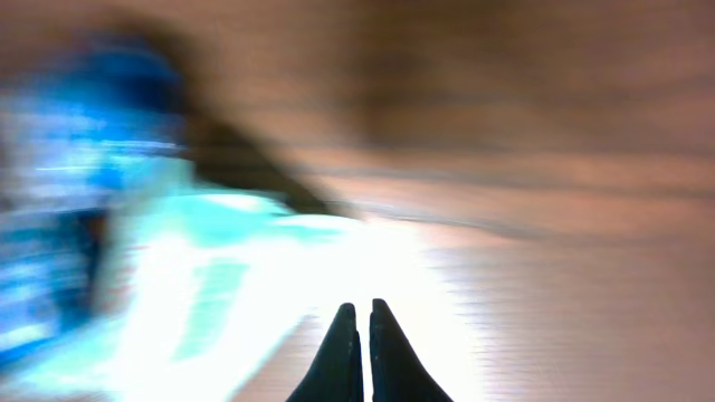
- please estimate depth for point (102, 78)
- 14.9 cm
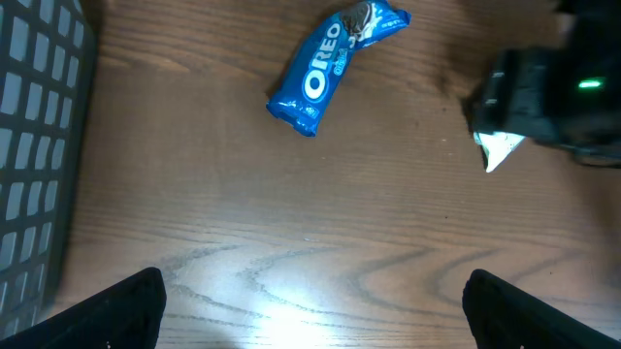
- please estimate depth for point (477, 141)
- 38.0 cm
